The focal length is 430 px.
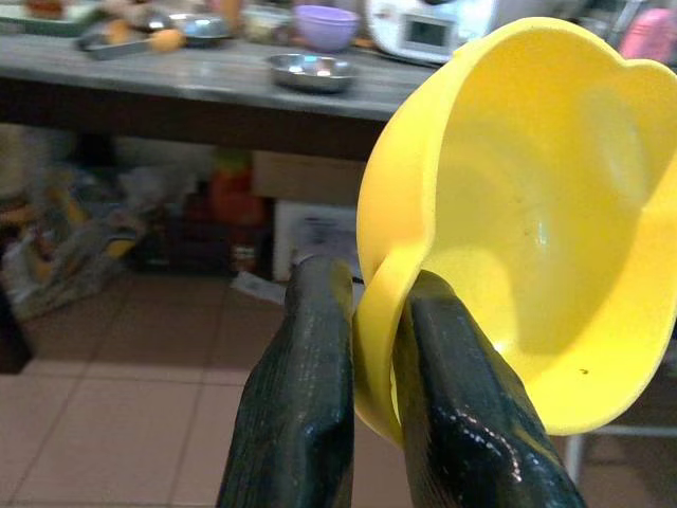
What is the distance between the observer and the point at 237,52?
88.4 cm

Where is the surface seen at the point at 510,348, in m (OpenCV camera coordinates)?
(0.064, 0.036, 0.162)

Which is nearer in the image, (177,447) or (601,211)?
(601,211)

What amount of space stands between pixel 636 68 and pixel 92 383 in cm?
119.8

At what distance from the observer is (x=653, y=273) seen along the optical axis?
0.15 metres

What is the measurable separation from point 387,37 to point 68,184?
2.915 ft

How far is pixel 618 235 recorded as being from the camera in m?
0.16

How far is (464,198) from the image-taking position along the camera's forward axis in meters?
0.16

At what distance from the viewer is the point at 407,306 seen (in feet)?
0.24

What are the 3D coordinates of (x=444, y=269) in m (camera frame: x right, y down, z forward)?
(0.039, 0.006, 0.162)

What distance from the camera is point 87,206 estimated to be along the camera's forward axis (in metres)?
1.14

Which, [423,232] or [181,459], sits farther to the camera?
[181,459]

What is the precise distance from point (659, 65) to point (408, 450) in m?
0.14

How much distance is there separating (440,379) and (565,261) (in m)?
0.13

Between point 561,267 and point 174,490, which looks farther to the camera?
point 174,490

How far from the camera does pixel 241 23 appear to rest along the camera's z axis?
0.96 m

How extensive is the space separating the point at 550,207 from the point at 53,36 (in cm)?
97.5

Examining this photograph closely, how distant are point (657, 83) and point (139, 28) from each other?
3.230 feet

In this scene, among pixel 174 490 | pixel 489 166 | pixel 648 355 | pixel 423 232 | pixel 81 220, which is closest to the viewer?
pixel 423 232

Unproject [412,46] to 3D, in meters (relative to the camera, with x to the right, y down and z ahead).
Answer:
(0.160, -0.469, 0.968)

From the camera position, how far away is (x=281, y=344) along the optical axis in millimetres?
67

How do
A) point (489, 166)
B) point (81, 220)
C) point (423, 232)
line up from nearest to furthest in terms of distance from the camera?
point (423, 232) < point (489, 166) < point (81, 220)

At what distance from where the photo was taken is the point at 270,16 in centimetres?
93.2
